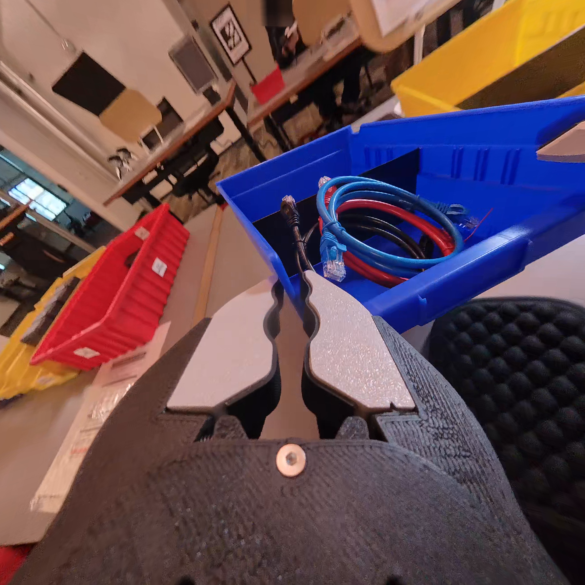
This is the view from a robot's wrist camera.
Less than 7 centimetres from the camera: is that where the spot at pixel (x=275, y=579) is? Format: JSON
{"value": true}
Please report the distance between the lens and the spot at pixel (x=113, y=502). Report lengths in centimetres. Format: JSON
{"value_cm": 4.4}
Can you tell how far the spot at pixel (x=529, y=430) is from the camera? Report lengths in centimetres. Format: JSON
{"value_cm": 17.9}
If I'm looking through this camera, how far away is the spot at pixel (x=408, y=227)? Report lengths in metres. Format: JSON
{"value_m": 0.262}
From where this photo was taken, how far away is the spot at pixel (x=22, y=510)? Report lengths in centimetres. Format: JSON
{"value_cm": 41.5}
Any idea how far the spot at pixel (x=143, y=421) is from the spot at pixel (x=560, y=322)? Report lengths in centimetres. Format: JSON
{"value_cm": 29.4}
